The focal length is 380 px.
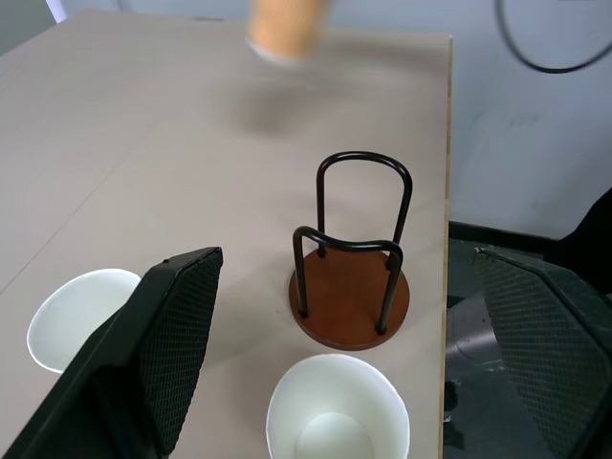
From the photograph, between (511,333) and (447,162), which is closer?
(511,333)

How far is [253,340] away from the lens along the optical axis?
0.315m

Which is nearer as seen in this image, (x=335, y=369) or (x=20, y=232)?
(x=335, y=369)

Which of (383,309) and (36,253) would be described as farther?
(36,253)

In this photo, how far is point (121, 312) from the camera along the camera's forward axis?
0.067 meters

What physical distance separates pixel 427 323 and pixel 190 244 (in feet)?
0.785

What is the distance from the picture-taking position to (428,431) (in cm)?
26.6

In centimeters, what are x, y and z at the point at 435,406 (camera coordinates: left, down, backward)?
(-9.5, 13.0, -27.7)

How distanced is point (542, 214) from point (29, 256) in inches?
40.58

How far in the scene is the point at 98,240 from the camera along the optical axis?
15.57 inches

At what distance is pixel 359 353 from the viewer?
0.305 metres

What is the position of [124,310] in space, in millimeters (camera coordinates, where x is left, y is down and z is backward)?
(33, 14, -68)

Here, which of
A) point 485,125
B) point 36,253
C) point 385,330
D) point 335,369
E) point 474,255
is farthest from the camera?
point 485,125

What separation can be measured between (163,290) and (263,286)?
0.280 m

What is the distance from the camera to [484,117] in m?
0.807

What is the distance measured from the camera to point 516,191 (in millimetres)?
905

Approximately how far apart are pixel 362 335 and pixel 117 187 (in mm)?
335

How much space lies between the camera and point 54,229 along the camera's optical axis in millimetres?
409

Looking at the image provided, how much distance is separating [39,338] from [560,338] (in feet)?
0.911

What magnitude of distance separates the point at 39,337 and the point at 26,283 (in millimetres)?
168

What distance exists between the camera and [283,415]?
22.2cm

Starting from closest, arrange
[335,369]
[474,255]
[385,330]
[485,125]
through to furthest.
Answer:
[474,255] < [335,369] < [385,330] < [485,125]

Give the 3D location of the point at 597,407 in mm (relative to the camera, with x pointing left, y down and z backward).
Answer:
(-48, 29, -62)
